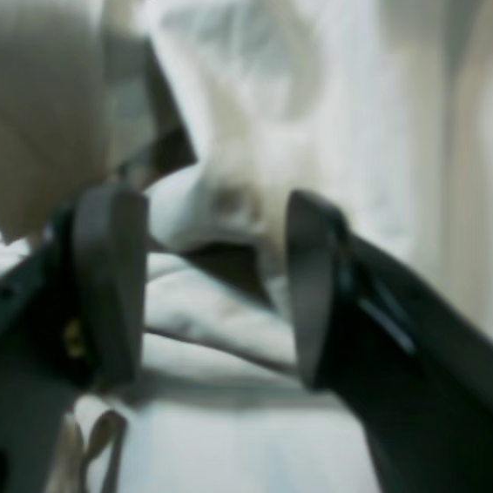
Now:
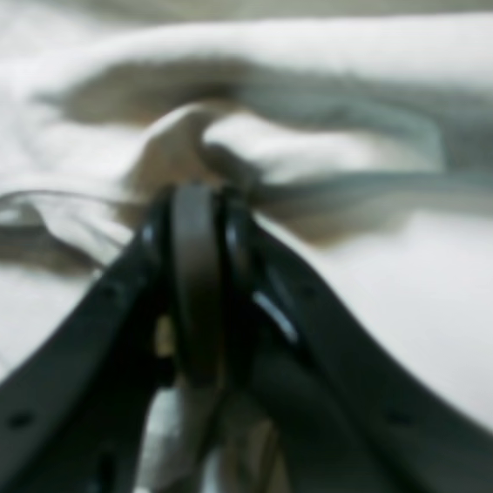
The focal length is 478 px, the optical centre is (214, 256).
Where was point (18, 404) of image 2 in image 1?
on the gripper
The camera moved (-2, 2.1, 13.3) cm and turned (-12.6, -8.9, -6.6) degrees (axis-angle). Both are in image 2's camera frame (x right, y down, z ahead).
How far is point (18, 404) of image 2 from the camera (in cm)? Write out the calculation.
Same point in image 1: it moves with the camera, so can't triangulate
Estimated depth ~ 6.0 cm
